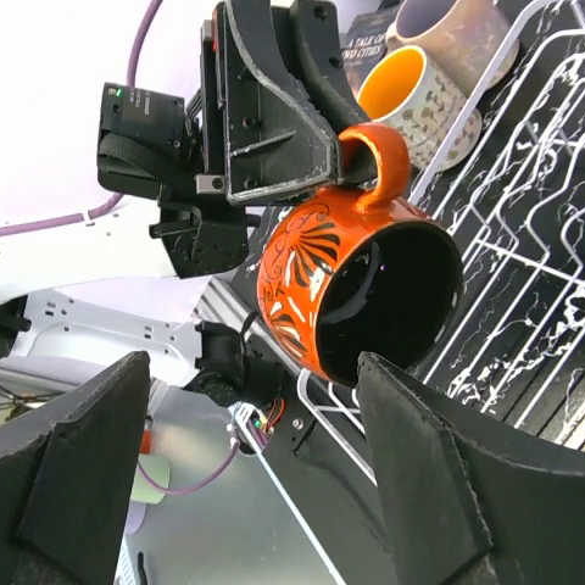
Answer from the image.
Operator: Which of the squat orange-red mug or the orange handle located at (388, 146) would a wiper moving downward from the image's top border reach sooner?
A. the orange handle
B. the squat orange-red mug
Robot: A. the orange handle
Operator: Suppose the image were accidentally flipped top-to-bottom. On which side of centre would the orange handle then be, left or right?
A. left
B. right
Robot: B. right
